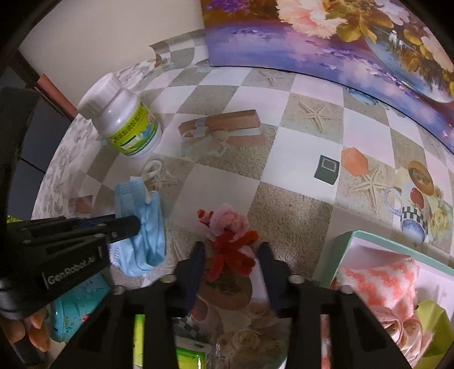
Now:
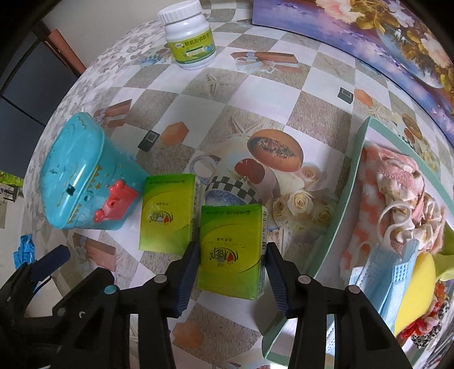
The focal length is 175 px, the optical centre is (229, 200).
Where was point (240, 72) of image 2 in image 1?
[185, 160]
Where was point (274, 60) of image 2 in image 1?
[228, 129]
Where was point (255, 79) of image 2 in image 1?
[201, 172]
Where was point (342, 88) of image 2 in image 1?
[323, 157]
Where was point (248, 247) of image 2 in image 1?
out of view
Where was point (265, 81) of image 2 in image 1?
[212, 175]
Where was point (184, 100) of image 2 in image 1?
hidden
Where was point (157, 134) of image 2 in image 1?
hidden
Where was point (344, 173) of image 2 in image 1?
hidden
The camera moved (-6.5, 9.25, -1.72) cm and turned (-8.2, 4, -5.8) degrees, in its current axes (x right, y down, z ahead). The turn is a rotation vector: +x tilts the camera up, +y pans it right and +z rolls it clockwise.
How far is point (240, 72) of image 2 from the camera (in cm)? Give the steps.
In image 1: (185, 160)
Lens distortion: too large to triangulate
Depth: about 17.6 cm
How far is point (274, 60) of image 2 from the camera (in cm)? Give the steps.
In image 1: (228, 129)
Lens distortion: too large to triangulate
Depth: about 17.6 cm
